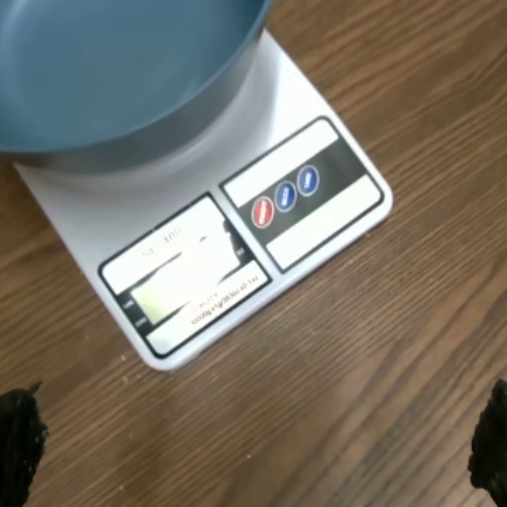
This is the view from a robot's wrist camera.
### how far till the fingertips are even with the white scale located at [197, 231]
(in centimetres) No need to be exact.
14 centimetres in the pointing direction.

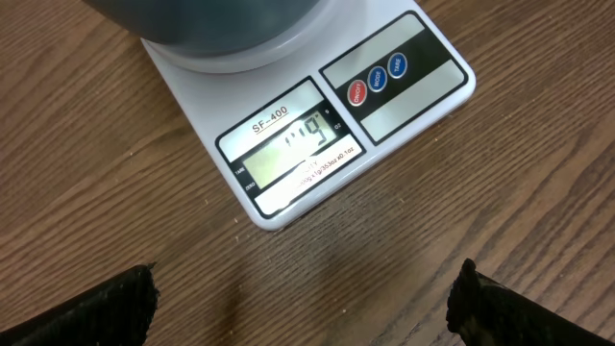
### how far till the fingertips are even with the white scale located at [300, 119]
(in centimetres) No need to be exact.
10 centimetres in the pointing direction.

